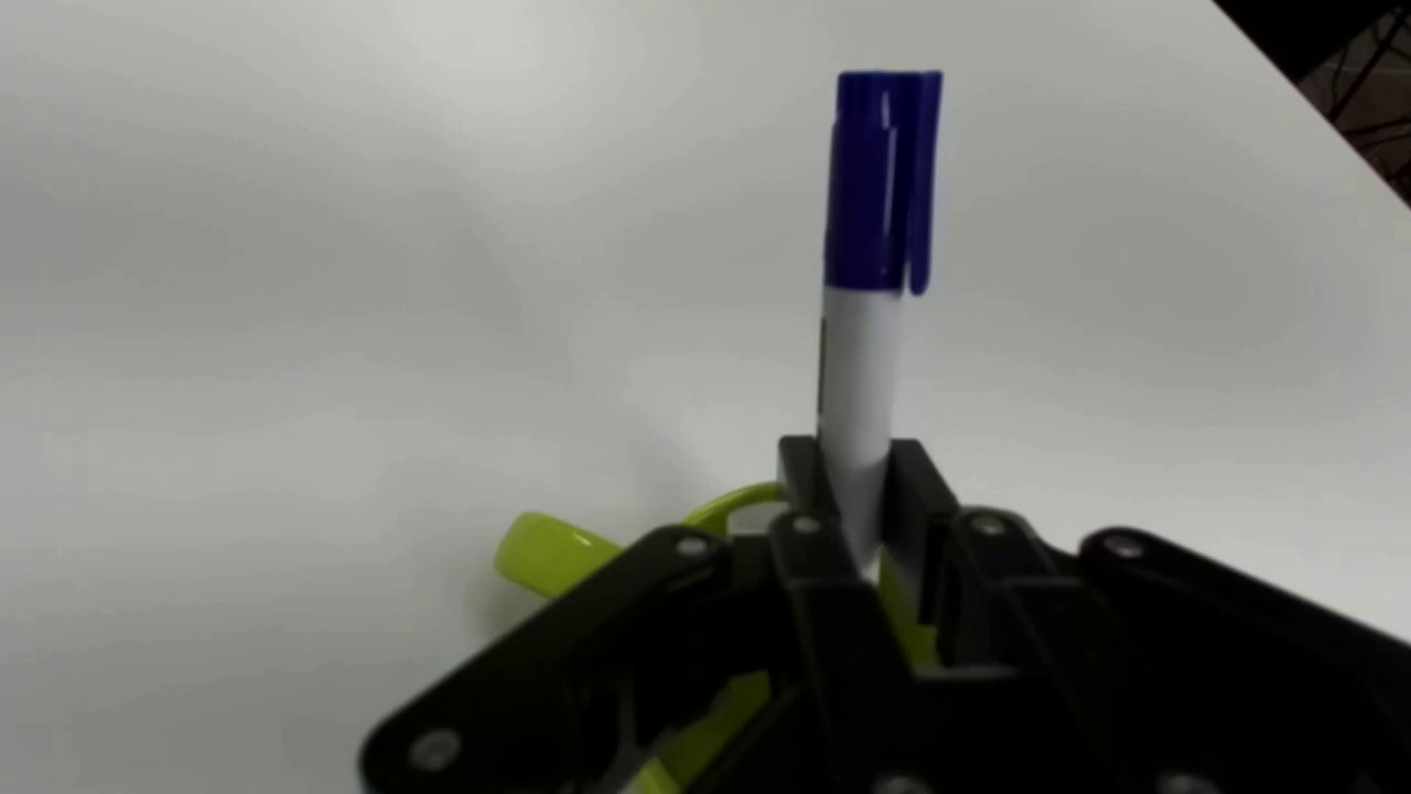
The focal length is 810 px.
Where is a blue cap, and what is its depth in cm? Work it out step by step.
Position in the image: (889, 100)
Edges: (875, 289), (889, 72)
Size in pixels = √((889 - 875)² + (289 - 72)²) = 217 px
True size ≈ 3.6 cm
Distance = focal length · true size / size in pixels = 810 · 3.6 / 217 = 13.4 cm
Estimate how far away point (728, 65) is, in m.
0.332
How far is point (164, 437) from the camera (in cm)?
26.8
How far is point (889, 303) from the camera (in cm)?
14.6
